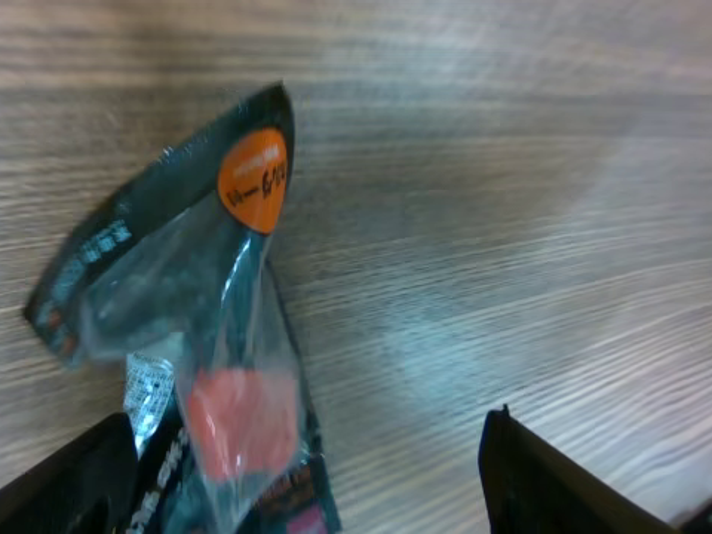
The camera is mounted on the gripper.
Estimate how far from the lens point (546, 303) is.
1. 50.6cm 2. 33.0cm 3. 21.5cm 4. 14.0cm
3

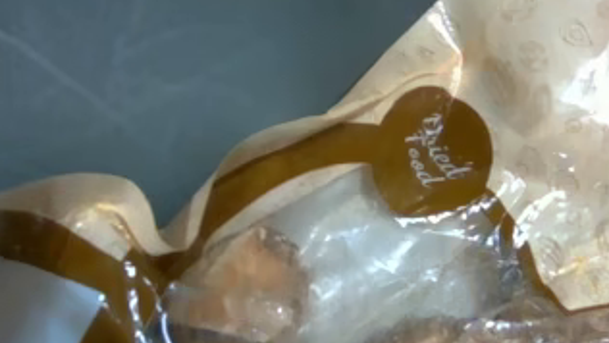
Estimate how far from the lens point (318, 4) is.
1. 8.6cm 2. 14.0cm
2

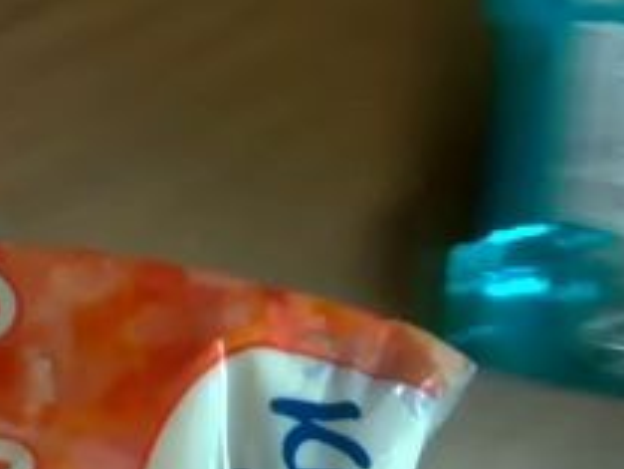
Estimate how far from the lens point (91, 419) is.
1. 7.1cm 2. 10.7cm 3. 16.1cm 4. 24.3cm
1

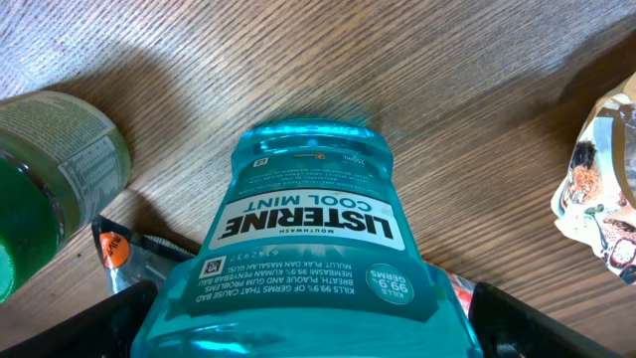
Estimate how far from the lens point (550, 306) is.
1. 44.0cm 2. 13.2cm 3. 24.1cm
3

